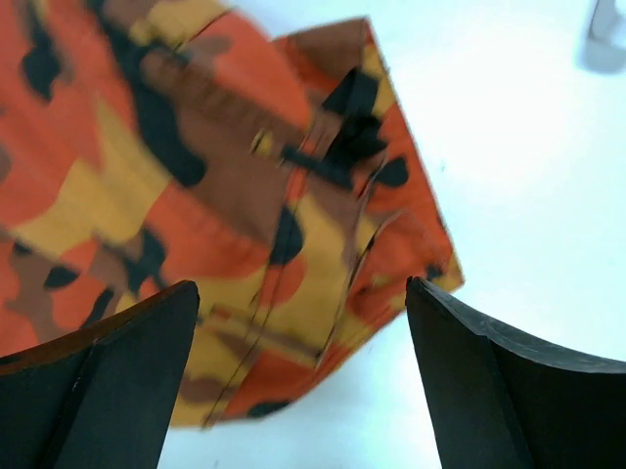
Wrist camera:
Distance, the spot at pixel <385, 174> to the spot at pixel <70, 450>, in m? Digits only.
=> 0.213
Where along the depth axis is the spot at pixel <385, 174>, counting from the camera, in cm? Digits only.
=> 24.7
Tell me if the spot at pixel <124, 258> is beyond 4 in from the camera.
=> Yep
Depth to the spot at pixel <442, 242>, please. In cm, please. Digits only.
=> 24.6
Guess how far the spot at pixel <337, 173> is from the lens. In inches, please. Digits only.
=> 7.8
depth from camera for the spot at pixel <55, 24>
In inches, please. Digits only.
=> 6.7
